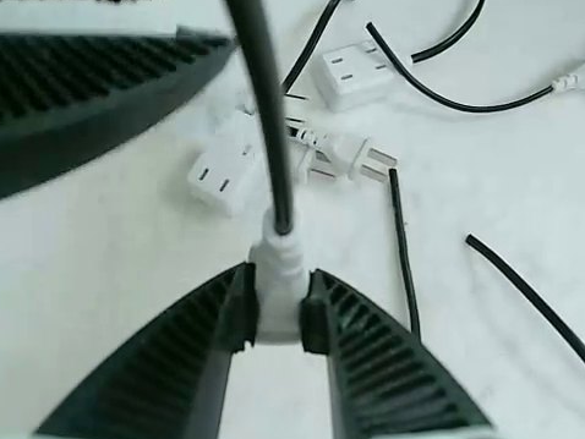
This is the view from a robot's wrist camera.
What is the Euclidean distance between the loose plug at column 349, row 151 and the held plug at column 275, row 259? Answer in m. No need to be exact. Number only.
0.19
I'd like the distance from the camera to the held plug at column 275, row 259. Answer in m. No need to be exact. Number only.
0.12
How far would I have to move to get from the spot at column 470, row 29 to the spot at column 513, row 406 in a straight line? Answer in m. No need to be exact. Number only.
0.22
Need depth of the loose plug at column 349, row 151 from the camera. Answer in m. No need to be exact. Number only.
0.30
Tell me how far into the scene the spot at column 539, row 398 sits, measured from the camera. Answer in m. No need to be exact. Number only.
0.26
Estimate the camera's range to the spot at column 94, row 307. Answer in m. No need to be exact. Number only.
0.26
